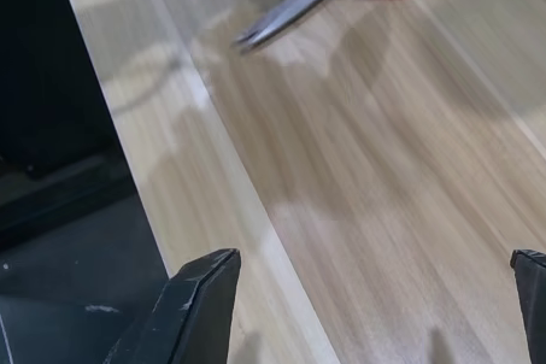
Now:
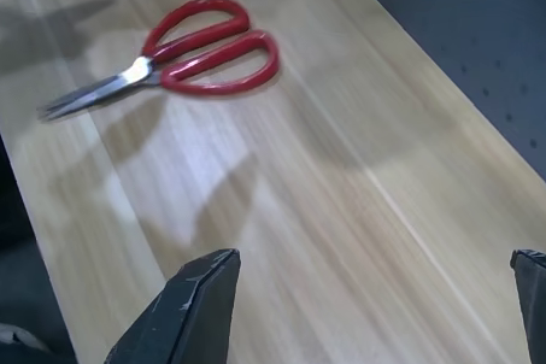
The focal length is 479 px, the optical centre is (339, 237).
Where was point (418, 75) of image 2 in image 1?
out of view
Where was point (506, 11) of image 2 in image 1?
out of view
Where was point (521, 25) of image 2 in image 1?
out of view
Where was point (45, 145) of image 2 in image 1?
[147, 94]
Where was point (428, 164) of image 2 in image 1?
out of view
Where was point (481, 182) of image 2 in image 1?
out of view
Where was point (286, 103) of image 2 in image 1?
[413, 42]
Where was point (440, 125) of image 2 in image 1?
out of view
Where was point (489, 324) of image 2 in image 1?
out of view
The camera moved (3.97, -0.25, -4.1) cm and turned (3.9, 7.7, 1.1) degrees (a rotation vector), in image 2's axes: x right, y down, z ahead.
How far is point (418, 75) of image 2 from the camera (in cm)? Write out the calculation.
Same point in image 1: out of view, so can't triangulate
Depth: about 34.7 cm
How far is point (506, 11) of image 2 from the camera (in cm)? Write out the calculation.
Same point in image 1: out of view, so can't triangulate
Depth: about 27.7 cm
